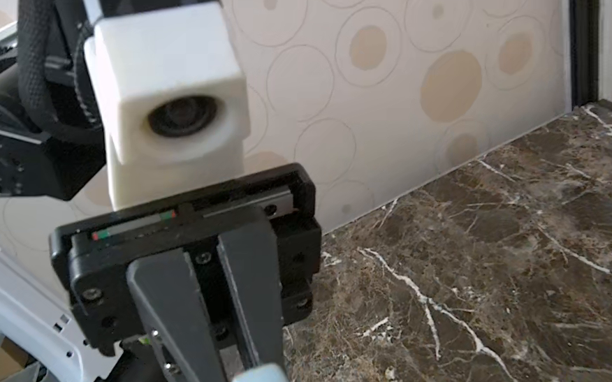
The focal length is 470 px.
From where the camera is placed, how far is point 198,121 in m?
0.136

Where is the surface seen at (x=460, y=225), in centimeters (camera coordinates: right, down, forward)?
(22.0, 5.1, 67.3)

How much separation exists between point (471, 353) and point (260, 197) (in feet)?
1.329

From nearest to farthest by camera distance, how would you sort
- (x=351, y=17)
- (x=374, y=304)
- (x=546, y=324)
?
(x=546, y=324) < (x=374, y=304) < (x=351, y=17)

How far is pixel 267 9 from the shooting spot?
0.688 meters

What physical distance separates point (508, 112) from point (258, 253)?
30.74 inches

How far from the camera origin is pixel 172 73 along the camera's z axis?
0.368 ft

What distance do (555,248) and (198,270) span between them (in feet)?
1.751

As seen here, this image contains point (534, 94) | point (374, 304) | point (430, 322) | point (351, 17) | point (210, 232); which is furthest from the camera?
point (534, 94)

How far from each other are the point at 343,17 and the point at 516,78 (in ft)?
1.045

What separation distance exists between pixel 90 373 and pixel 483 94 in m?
0.707

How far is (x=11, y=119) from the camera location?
234mm

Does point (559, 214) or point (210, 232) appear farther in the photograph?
point (559, 214)

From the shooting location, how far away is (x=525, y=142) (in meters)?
0.775

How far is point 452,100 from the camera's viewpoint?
0.809 meters

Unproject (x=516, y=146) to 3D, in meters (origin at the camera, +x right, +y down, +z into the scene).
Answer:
(0.336, -0.061, 0.774)

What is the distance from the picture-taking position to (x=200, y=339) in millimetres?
143

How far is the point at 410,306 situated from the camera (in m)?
0.586

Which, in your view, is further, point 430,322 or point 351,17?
point 351,17

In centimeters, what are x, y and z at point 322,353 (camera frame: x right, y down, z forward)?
(2.1, 19.5, 57.7)

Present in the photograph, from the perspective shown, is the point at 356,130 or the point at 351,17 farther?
the point at 356,130

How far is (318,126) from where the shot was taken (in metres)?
0.771

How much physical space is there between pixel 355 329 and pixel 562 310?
0.236 meters
